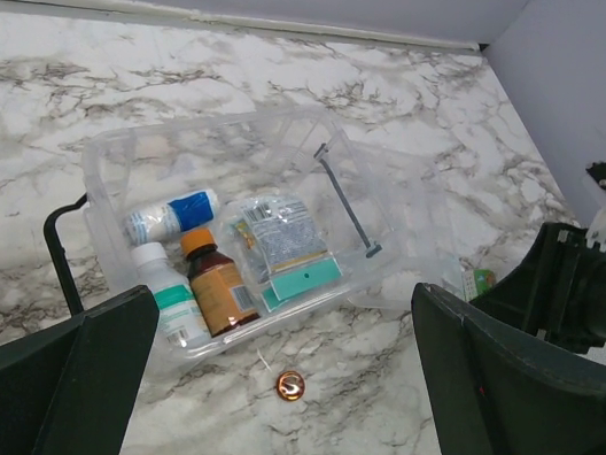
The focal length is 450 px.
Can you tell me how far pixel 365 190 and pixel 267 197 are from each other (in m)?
0.10

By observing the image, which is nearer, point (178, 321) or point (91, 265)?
point (178, 321)

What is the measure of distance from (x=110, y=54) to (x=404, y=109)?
0.39 m

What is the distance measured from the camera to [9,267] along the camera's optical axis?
35.5 centimetres

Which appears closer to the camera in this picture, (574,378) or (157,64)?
(574,378)

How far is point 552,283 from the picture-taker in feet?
1.18

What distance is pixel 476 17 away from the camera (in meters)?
0.77

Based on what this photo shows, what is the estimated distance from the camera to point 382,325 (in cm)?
47.2

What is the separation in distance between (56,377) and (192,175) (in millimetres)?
385

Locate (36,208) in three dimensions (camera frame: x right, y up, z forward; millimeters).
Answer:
(-228, 16, 383)

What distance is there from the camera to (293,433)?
0.39 meters

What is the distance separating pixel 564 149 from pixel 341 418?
617mm

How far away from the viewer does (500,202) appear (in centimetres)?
64.5

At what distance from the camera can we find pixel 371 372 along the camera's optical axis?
0.44 m

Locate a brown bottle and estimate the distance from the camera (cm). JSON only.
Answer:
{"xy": [219, 290], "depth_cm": 36.9}

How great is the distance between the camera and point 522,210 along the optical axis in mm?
659

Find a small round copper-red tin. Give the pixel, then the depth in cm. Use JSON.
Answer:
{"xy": [290, 386], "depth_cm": 39.9}

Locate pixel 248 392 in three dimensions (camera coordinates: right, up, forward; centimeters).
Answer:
(-4.7, -14.3, 38.6)

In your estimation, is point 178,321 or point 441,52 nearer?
point 178,321
